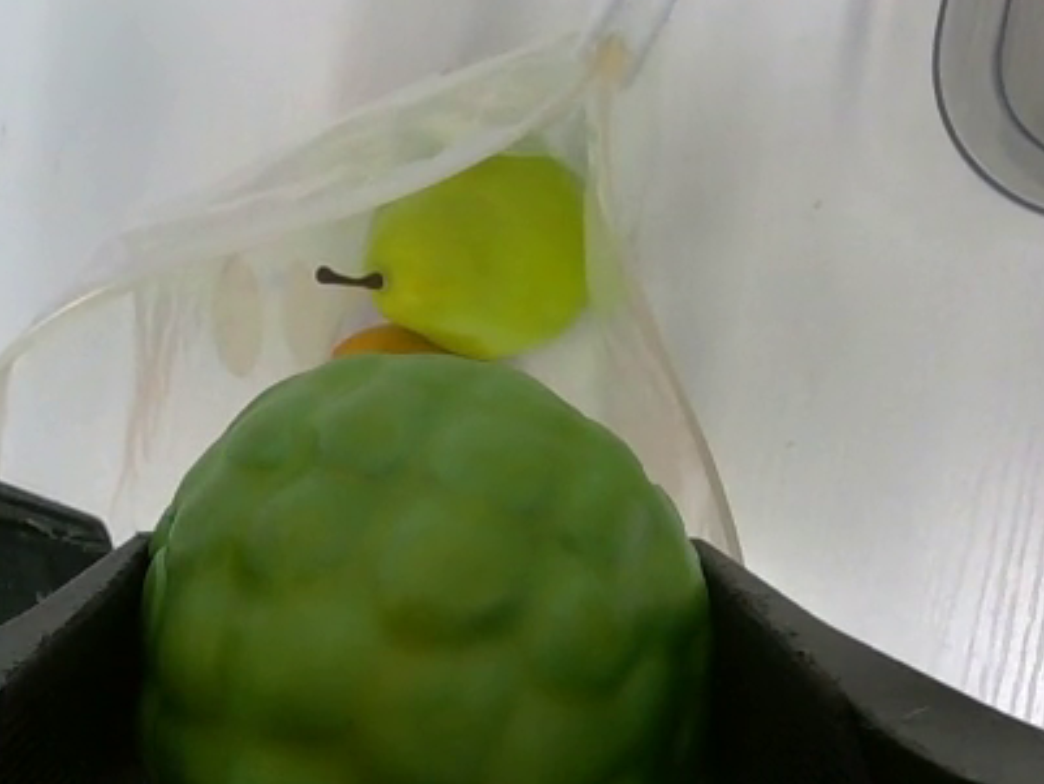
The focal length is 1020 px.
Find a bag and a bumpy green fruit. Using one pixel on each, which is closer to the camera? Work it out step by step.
Bag: at (128, 334), depth ~ 44.8 cm
Bumpy green fruit: at (428, 602), depth ~ 11.3 cm
Depths: 11.3 < 44.8
Closer to the camera: bumpy green fruit
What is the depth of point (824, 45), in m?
0.352
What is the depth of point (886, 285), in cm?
34.5
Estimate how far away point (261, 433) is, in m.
0.133
